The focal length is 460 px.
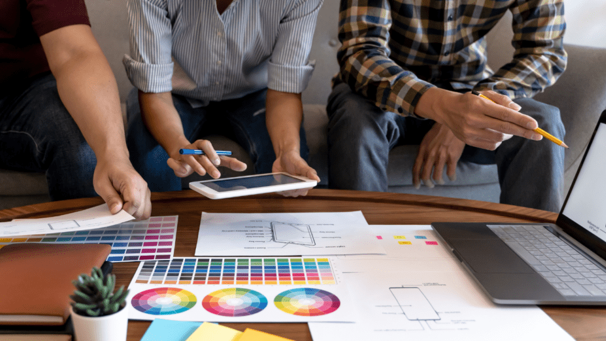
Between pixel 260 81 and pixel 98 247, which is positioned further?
pixel 260 81

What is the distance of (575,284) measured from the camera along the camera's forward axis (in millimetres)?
538

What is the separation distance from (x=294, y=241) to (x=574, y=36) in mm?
1873

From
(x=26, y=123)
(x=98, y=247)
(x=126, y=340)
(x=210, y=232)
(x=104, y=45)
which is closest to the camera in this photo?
(x=126, y=340)

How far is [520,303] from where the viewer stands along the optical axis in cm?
50

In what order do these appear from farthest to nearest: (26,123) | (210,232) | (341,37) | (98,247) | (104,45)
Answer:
(104,45)
(341,37)
(26,123)
(210,232)
(98,247)

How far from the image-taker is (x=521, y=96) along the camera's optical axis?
3.82ft

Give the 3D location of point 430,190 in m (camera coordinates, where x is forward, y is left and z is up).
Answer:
(1.40, -0.39, -0.06)

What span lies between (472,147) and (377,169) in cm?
29

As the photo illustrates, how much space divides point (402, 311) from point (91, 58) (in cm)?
81

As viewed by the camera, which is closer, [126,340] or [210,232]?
[126,340]

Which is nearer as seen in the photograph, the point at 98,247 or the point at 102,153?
the point at 98,247

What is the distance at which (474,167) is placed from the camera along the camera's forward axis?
1369 mm

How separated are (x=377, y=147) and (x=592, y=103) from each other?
27.3 inches

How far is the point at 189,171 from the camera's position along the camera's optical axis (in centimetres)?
87

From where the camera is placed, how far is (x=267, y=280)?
54cm

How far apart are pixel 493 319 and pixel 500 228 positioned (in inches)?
9.9

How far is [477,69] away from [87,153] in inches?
41.2

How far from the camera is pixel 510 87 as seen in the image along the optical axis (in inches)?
45.5

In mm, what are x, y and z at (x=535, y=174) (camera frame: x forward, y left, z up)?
(1082, -550, -10)

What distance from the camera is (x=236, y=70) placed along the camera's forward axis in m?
1.18

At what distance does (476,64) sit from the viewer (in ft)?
4.27

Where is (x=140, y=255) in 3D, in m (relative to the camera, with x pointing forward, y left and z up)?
(0.60, 0.21, -0.11)
